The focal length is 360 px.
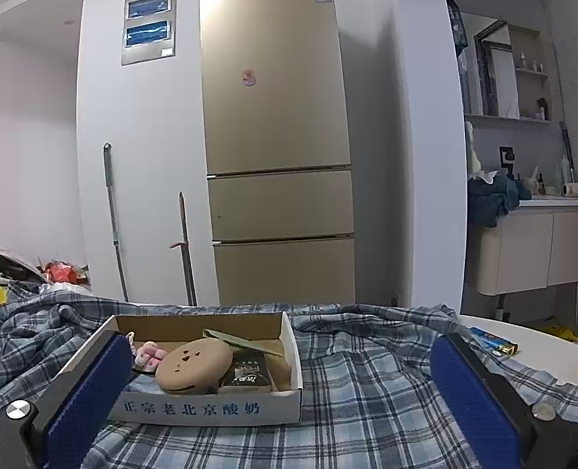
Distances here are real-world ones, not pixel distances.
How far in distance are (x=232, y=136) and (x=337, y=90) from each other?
0.416 metres

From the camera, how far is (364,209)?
5.760ft

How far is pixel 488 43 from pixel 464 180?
3.171 feet

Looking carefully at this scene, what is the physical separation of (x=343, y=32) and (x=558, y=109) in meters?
1.373

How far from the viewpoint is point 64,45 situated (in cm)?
259.0

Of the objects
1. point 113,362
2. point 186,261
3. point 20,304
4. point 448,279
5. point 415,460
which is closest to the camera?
point 113,362

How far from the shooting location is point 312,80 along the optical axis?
119.5cm

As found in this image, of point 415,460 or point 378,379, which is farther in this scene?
point 378,379

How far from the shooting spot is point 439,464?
216mm

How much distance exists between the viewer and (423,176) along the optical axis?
4.271 feet

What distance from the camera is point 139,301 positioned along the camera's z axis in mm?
1884

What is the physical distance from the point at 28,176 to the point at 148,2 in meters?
2.042

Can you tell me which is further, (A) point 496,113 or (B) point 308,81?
(A) point 496,113

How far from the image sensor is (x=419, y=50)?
121.9 cm

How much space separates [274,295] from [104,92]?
147.5 centimetres

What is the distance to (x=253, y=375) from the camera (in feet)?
1.018

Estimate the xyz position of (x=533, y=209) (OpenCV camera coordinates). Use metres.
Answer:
(1.059, -0.104, 1.274)

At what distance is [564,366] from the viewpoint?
304 mm

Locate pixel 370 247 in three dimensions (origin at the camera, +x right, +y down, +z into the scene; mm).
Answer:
(416, 68, 1779)

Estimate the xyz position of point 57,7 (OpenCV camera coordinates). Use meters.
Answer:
(-1.751, -1.732, 1.865)

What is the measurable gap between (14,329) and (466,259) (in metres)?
1.615

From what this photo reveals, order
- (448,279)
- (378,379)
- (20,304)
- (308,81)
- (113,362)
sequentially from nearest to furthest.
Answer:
(113,362), (378,379), (20,304), (308,81), (448,279)
